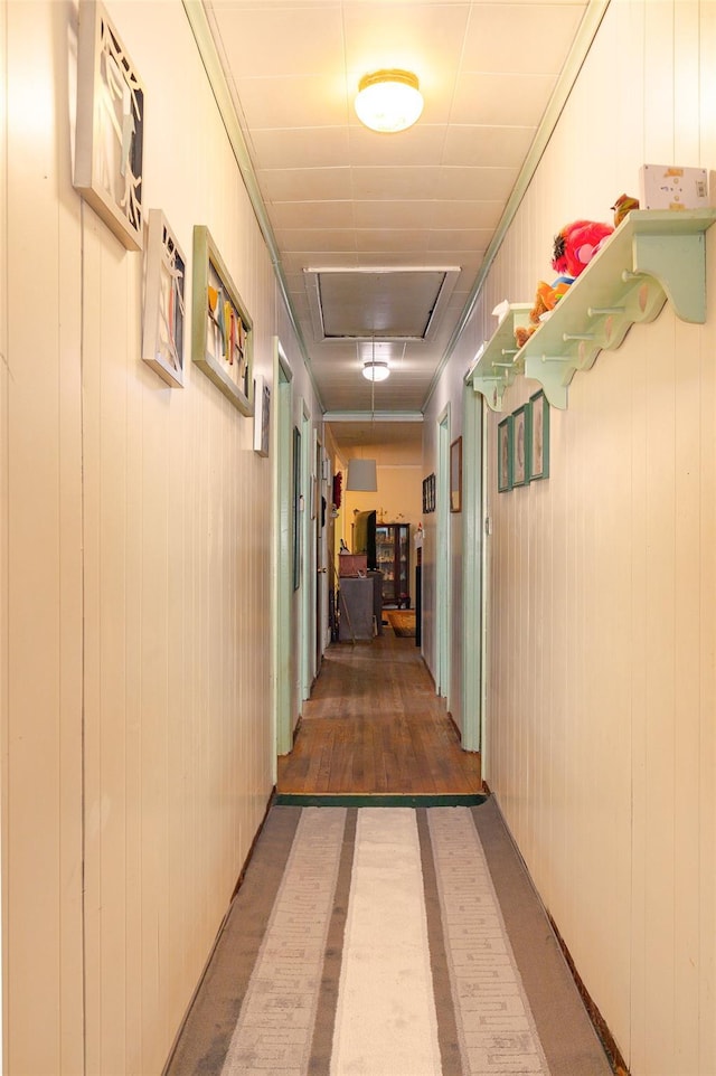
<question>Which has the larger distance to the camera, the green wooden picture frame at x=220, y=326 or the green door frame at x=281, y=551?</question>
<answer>the green door frame</answer>
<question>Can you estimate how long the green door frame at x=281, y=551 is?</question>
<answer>2.20 m</answer>
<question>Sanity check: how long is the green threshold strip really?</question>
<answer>0.91 m</answer>
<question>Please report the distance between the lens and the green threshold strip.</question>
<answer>4.01 m</answer>
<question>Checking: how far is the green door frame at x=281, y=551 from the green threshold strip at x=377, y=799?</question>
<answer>1.29 m</answer>
